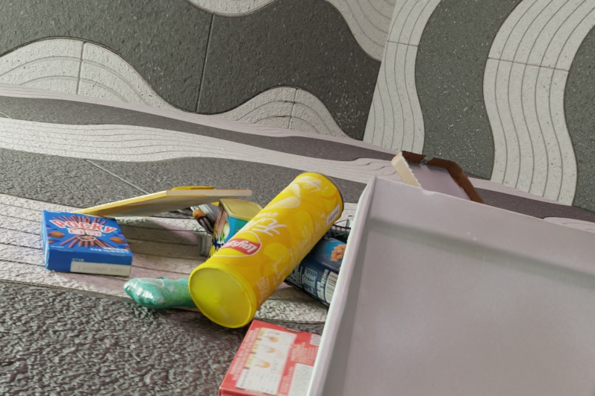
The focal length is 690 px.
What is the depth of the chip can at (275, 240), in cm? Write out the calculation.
Opposite edges: (333, 182), (202, 314)
Real span parallel to the image plane ≈ 19.4 cm
Span in pixels = √((333 − 202)² + (314 − 182)²) = 186 px
Depth = focal length × real span / span in pixels = 690 × 19.4 / 186 = 72.0 cm
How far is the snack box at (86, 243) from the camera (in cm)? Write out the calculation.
Opposite edges: (41, 240), (129, 247)
Real span parallel to the image plane ≈ 10.0 cm
Span in pixels = √((129 − 41)² + (247 − 240)²) = 88 px
Depth = focal length × real span / span in pixels = 690 × 10.0 / 88 = 78.4 cm
